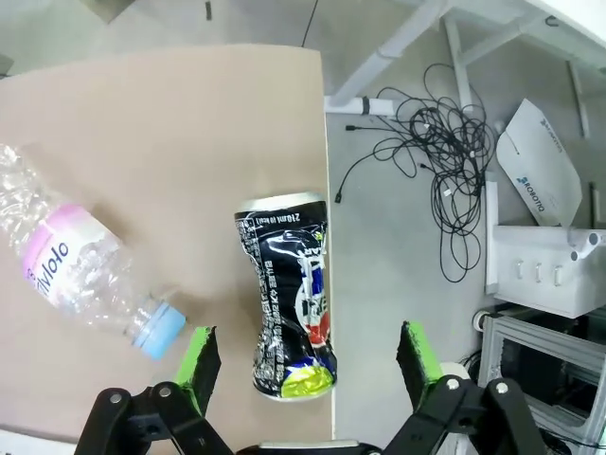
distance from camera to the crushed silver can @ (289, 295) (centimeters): 17.6
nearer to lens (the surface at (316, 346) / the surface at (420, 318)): surface at (316, 346)
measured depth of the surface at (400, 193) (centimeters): 118.5
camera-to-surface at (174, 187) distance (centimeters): 20.7
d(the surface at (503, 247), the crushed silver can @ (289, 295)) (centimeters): 129.3
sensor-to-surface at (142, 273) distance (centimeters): 20.4
